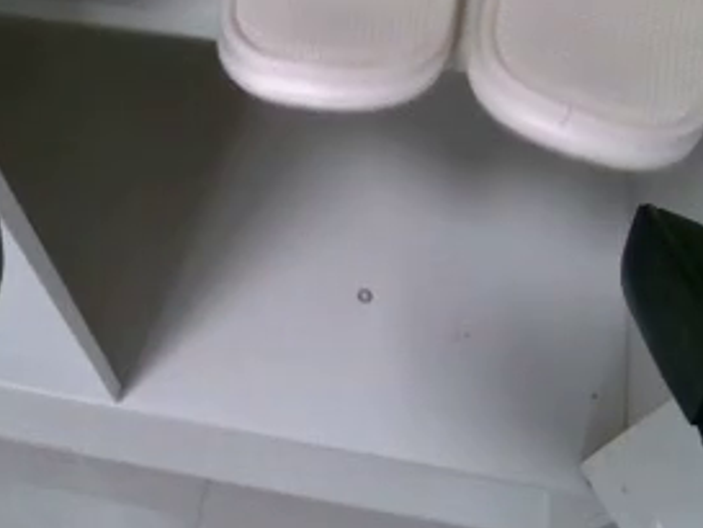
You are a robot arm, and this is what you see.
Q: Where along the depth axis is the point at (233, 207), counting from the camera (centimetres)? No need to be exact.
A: I'd estimate 49 cm.
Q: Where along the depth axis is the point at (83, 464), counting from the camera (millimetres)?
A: The point at (83, 464) sits about 575 mm away.
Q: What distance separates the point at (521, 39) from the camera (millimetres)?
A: The depth is 245 mm.
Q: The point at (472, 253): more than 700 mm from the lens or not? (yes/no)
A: No.
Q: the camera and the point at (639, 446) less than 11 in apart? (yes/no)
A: No.
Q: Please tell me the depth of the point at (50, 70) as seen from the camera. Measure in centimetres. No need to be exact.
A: Maybe 54 cm.
